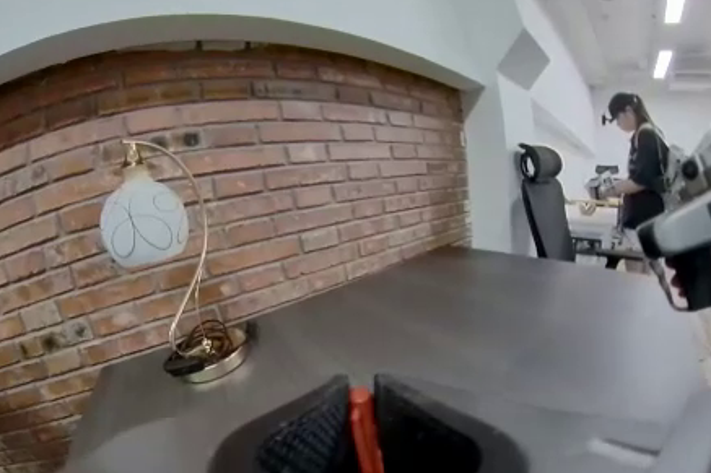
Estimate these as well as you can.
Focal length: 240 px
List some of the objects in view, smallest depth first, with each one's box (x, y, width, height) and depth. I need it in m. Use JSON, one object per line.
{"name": "table lamp", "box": [99, 140, 153, 242], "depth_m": 0.258}
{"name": "black office chair", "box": [516, 143, 128, 127], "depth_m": 0.825}

